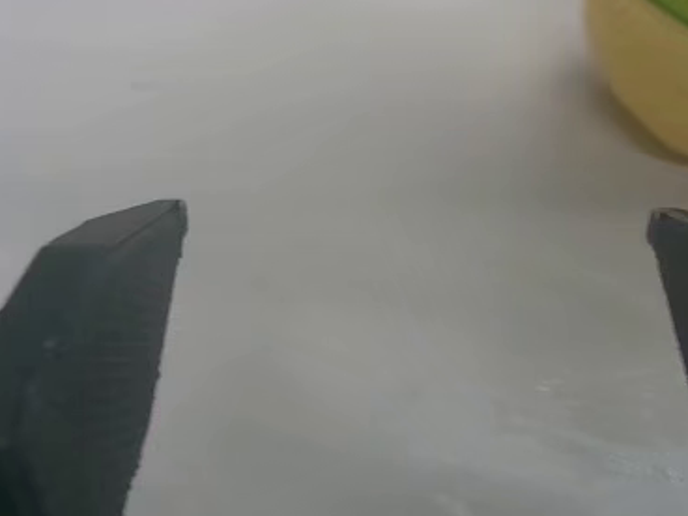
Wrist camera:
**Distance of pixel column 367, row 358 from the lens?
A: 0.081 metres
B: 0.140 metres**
B

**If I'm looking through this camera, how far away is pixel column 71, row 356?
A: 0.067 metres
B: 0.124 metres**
A

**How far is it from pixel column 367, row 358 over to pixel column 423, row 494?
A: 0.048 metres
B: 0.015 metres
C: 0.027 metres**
C

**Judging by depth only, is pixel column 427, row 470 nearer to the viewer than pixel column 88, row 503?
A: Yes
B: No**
B

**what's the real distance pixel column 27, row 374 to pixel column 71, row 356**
0.005 metres

